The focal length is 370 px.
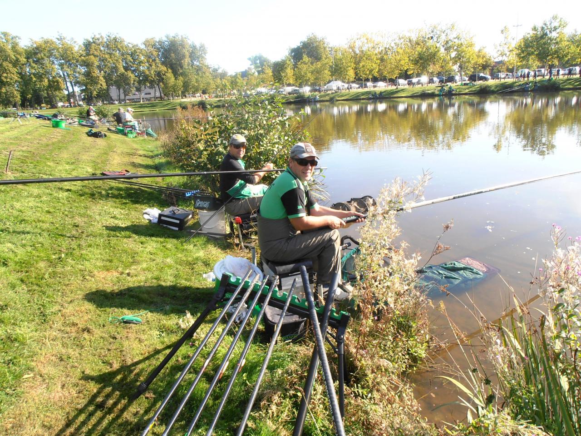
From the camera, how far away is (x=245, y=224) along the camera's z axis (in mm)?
5652

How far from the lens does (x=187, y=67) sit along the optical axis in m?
76.9

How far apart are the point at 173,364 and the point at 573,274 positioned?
2.73 meters

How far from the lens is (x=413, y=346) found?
11.6 feet

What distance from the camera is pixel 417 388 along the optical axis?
326 cm

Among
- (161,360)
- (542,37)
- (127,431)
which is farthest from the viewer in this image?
(542,37)

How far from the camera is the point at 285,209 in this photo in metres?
3.48

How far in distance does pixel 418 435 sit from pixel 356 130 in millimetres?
19785

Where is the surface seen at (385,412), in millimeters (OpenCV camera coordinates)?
(658, 1345, 2574)

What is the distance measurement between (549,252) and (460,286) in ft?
6.85

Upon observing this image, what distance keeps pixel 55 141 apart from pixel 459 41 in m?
56.1

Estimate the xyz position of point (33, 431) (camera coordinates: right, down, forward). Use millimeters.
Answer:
(-1569, 1303, 2271)

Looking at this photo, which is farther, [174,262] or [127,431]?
[174,262]

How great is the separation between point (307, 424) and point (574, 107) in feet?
90.6

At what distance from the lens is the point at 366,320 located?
2.89 meters

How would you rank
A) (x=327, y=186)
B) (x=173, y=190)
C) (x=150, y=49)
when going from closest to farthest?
(x=173, y=190) → (x=327, y=186) → (x=150, y=49)

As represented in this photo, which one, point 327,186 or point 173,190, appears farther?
point 327,186

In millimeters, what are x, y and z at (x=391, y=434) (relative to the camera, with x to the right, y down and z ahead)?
(598, 1289, 2213)

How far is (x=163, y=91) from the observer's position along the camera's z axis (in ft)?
254

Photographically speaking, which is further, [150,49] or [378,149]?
[150,49]

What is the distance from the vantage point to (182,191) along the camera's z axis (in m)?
7.01

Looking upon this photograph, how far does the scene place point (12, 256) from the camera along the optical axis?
415 cm

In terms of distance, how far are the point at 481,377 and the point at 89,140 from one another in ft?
51.1
